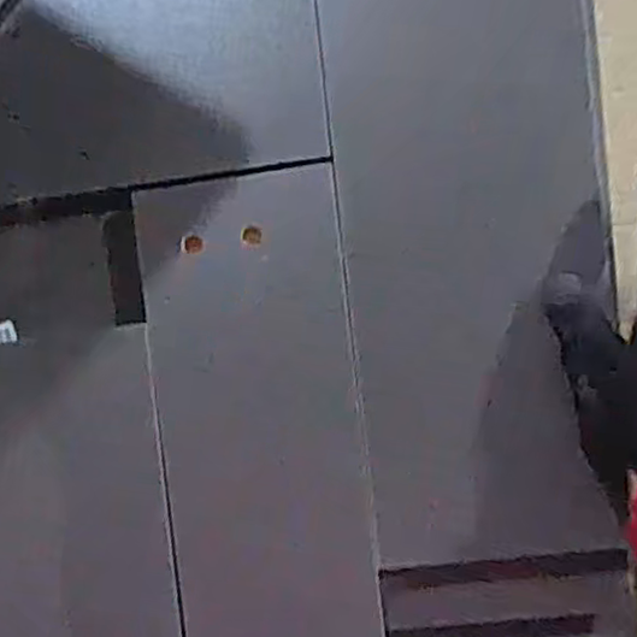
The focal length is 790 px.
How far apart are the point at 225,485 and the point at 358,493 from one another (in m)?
0.075

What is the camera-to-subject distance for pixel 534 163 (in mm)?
450

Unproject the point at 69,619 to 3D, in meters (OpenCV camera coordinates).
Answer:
(-0.145, 0.175, 0.427)

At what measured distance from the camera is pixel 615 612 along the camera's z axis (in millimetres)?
463

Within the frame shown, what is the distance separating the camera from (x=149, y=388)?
17.37 inches

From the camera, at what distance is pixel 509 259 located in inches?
17.66

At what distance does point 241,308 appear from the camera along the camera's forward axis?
1.469 feet

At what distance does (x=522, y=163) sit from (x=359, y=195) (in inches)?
3.35

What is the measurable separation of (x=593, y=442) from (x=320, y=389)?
5.67 inches

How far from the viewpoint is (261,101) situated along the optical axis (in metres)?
0.462

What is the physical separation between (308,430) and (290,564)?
78mm

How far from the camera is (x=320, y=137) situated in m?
0.457

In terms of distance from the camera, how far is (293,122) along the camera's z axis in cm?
45.9

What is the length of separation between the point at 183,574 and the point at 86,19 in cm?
31.6

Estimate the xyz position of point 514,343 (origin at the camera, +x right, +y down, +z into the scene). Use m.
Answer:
(0.105, 0.016, 0.448)

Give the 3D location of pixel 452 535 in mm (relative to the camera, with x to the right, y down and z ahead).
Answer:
(75, 123, 446)

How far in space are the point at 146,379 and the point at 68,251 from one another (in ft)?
0.302

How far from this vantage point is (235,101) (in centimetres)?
46.4
